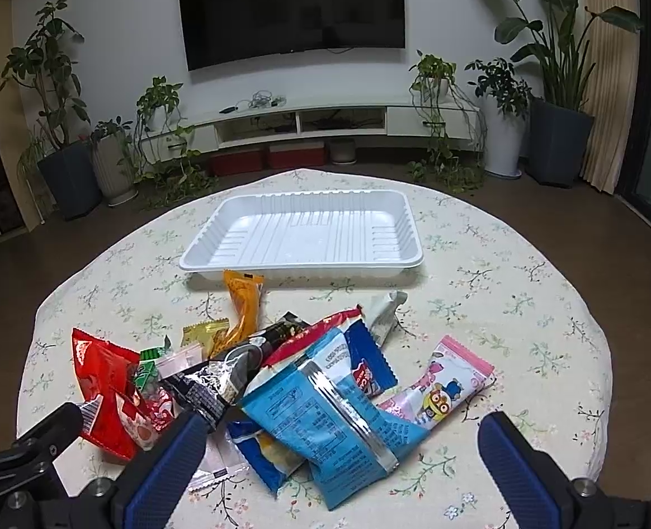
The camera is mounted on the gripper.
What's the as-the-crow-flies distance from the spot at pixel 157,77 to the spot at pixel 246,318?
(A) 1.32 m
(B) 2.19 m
B
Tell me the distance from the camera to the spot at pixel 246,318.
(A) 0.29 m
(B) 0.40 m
A
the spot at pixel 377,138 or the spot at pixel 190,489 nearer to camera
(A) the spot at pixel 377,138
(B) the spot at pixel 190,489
B
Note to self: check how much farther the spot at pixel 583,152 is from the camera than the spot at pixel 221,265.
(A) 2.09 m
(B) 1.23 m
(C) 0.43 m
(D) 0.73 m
B
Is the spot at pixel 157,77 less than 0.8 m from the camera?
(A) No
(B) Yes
A
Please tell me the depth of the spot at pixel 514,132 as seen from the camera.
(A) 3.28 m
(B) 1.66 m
B
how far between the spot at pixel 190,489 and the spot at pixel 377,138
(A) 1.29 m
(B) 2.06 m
B
